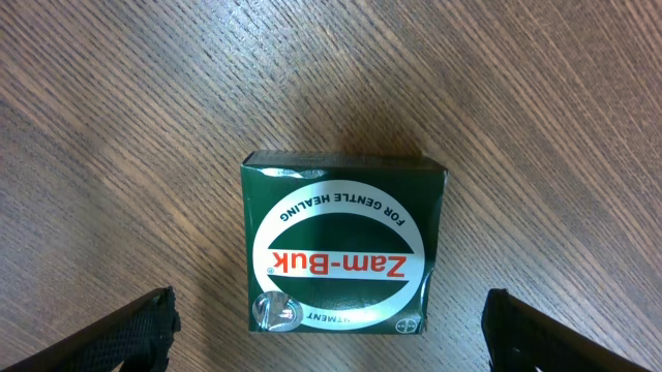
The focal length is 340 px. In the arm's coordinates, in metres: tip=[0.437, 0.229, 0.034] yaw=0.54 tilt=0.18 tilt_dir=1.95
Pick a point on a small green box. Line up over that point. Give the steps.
Small green box: at (343, 210)
Spot straight below the gripper: (327, 272)
Gap right in the picture ≈ 0.005 m
Gap up in the picture ≈ 0.022 m
Picture right, in the arm's axes = (cos(yaw), sin(yaw)) = (cos(0.54), sin(0.54)) = (0.858, 0.514)
Picture up, in the arm's axes = (-sin(yaw), cos(yaw)) = (-0.514, 0.858)
Move = gap right × picture right + gap up × picture up = 0.005 × (0.858, 0.514) + 0.022 × (-0.514, 0.858) = (-0.007, 0.021) m
Target = tip + move = (0.437, 0.229) + (-0.007, 0.021) = (0.430, 0.250) m
Distance to move = √((-0.007)² + 0.021²) = 0.022 m
Lined up already (within 0.02 m)? 0.022 ≥ 0.02, so no
